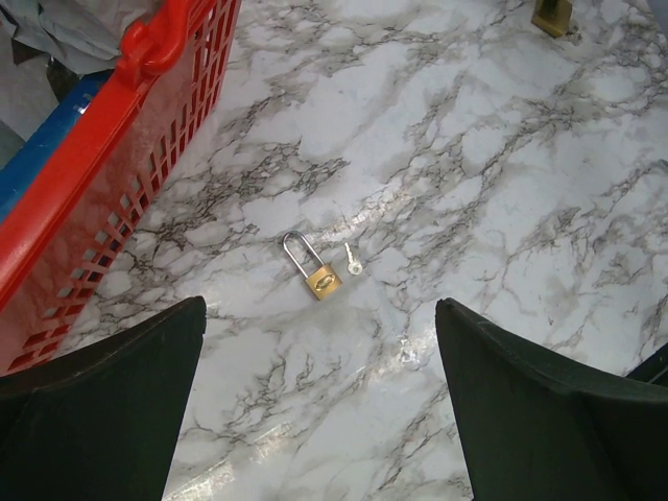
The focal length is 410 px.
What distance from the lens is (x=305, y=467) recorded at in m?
0.386

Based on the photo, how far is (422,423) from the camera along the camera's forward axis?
422 mm

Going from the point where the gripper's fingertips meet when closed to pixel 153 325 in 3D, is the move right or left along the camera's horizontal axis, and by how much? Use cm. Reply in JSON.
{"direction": "left", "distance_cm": 4.5}

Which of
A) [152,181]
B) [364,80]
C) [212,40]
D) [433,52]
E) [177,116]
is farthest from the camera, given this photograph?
[433,52]

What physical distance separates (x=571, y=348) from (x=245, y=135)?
17.52 inches

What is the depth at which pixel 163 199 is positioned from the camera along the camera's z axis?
388 mm

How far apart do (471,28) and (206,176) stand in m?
0.382

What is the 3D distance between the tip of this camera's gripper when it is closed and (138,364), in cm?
6.5

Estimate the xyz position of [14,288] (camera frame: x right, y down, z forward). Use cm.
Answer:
(-12.2, 1.2, 15.2)

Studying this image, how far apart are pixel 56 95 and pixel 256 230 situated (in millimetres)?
191

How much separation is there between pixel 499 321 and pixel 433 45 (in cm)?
34.0

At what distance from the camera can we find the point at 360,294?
425 millimetres

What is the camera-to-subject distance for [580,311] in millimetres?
494

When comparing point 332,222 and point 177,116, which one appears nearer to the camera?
point 177,116

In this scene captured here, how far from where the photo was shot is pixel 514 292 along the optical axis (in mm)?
473

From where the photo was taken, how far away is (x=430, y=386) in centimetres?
43.0

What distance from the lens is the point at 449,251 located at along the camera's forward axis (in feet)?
1.506

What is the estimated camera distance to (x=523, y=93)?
0.520 m

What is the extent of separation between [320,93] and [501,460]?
42.3 centimetres

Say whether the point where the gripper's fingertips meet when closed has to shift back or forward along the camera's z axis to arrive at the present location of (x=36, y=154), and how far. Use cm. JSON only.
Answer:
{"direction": "forward", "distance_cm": 4.6}

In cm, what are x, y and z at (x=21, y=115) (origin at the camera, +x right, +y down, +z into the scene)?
(-20.2, -9.0, 25.9)

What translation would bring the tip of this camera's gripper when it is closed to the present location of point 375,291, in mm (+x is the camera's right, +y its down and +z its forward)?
(47, 19, 280)

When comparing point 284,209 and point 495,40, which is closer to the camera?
point 284,209

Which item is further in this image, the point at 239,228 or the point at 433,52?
the point at 433,52

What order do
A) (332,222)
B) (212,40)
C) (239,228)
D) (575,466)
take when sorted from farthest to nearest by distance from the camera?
(332,222) > (239,228) > (212,40) > (575,466)

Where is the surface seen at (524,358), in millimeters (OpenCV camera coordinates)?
(41, 22, 88)

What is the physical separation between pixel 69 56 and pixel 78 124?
0.218 ft
